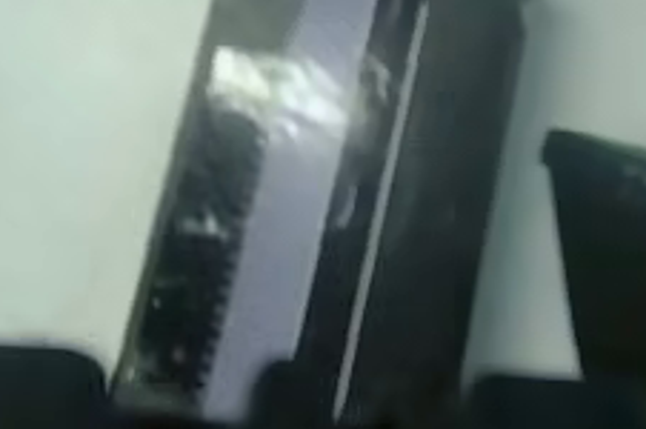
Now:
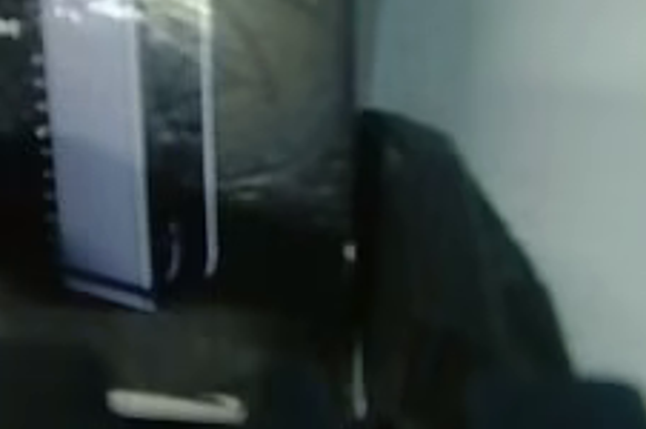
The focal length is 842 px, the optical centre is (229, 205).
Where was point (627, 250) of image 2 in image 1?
out of view
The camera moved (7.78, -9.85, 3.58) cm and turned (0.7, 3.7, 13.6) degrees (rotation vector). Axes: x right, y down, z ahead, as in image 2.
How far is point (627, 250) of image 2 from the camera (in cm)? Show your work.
Same point in image 1: out of view, so can't triangulate
Depth ≈ 12.6 cm
